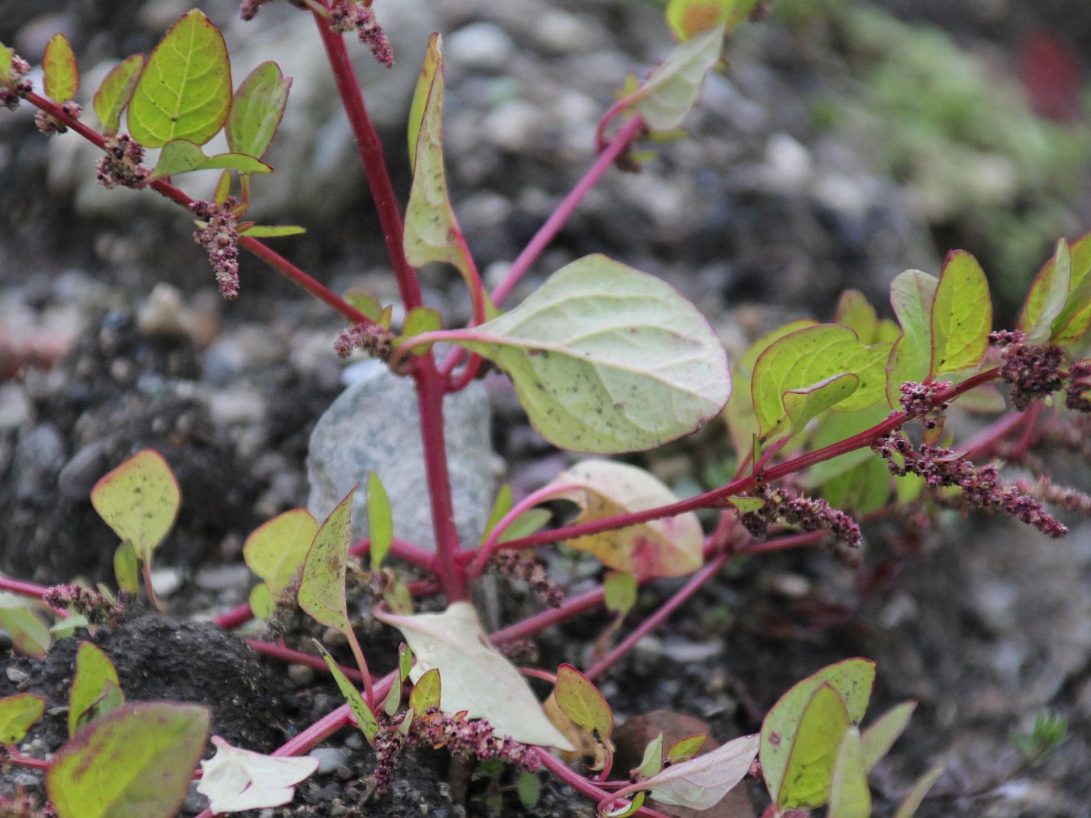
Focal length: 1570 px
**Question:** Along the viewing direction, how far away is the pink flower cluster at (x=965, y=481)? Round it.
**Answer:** 19 cm

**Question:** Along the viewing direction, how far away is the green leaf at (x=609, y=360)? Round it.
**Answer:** 21 cm

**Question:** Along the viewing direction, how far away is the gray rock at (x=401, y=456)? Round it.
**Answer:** 28 cm

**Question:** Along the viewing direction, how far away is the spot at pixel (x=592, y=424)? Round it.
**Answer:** 21 cm

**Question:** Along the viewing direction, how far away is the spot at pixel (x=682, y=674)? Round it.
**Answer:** 29 cm

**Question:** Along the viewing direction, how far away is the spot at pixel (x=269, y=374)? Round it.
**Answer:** 33 cm

